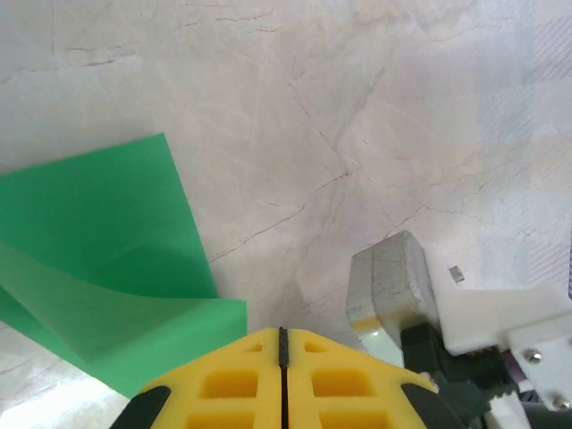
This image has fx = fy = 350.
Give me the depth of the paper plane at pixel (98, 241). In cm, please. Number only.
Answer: 11.6
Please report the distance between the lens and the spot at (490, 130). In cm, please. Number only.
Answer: 30.5
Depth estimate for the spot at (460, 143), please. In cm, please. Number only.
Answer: 27.3
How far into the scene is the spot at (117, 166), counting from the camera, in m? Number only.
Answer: 0.119
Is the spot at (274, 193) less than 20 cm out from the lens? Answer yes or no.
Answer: yes
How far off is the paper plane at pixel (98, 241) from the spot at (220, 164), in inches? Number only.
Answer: 2.1
